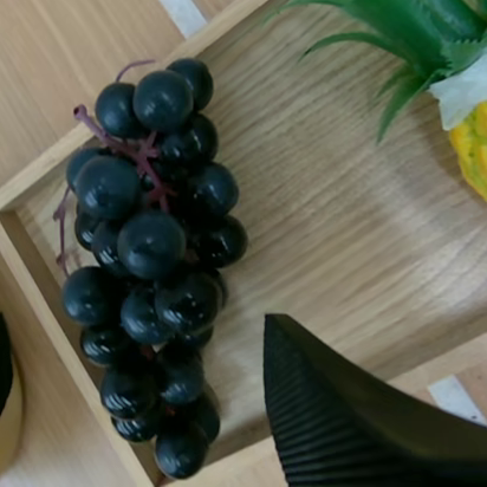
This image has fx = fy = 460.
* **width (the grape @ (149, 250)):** 0.8in.
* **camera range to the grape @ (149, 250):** 5.4in.
